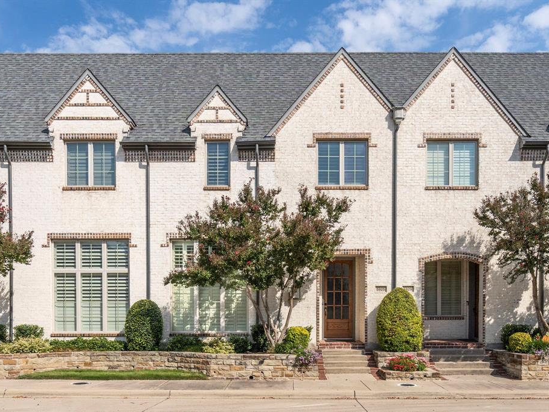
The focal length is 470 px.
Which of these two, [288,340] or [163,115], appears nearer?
[288,340]

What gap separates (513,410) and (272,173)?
919 cm

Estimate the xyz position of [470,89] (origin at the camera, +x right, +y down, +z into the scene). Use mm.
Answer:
(6403, -3804, 15472)

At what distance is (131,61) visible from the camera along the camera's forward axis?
62.9 feet

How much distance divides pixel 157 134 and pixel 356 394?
32.9 ft

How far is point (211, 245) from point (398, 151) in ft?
22.3

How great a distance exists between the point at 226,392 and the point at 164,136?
8316mm

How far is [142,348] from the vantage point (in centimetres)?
1439

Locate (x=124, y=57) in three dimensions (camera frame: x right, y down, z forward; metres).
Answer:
(-6.15, -6.06, 19.32)

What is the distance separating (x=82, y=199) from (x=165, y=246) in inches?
123

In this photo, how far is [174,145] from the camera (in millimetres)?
15412

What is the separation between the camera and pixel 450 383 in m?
12.7

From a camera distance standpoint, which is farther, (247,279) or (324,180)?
(324,180)

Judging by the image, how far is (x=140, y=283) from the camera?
15318 millimetres

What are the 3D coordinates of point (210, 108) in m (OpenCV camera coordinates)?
(-2.11, -3.21, 15.58)

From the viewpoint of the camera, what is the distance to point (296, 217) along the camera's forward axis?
13071 millimetres

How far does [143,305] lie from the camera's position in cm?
1470

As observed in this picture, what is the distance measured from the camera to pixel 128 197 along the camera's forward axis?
1542cm

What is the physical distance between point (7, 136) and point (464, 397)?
616 inches

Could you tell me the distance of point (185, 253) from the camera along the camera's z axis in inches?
608
